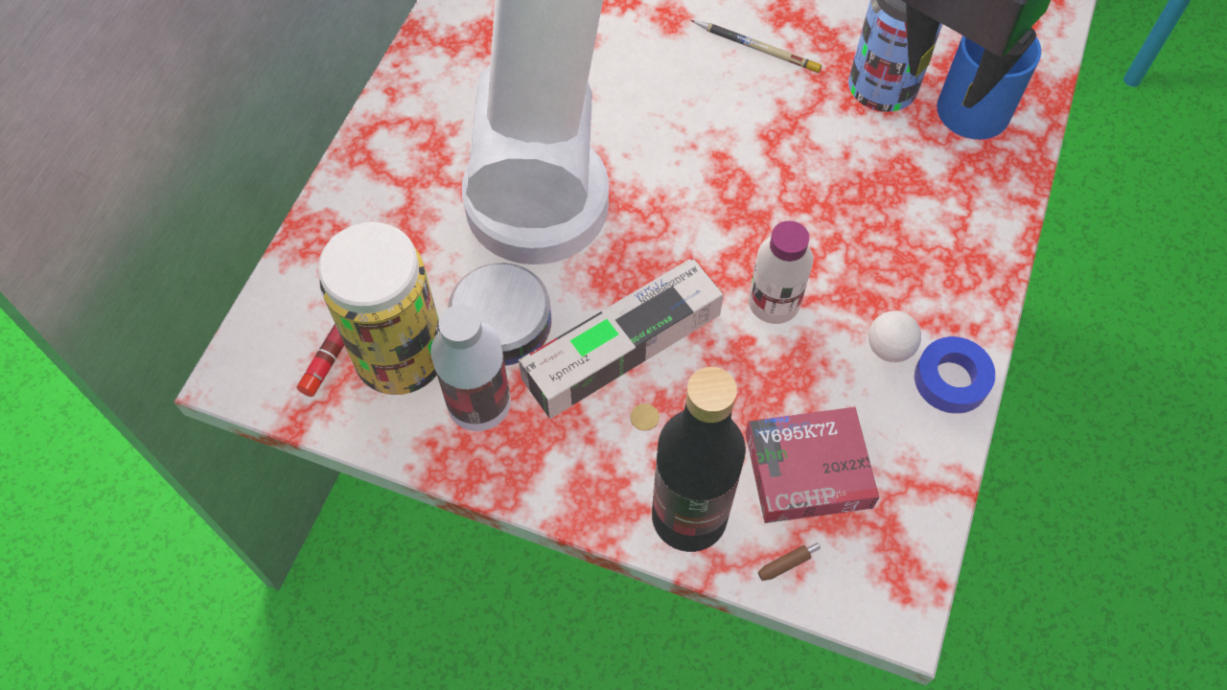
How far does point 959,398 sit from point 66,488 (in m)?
1.23

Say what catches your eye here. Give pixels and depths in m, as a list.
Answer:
- ball (894,336): 0.934 m
- bottle (781,273): 0.918 m

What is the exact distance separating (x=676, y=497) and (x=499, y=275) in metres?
0.27

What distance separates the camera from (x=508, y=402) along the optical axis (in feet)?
3.07

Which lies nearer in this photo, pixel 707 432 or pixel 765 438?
pixel 707 432

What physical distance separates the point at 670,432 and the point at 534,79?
0.906 ft

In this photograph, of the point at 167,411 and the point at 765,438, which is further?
the point at 167,411

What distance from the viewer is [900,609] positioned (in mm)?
870

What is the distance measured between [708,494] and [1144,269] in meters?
1.24

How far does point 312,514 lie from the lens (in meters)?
1.55

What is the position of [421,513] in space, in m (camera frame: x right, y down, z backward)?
(-0.262, 0.230, -1.570)

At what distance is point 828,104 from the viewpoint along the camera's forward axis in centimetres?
109.5

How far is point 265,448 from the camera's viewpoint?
133.8 centimetres

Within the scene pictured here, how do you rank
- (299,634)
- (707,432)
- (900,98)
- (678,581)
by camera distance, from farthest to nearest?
(299,634) → (900,98) → (678,581) → (707,432)

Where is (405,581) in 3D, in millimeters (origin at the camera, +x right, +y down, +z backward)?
(-275, 313, -1527)

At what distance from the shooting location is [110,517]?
1.57 m

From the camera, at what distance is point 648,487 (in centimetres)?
91.6

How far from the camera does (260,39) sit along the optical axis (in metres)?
1.05
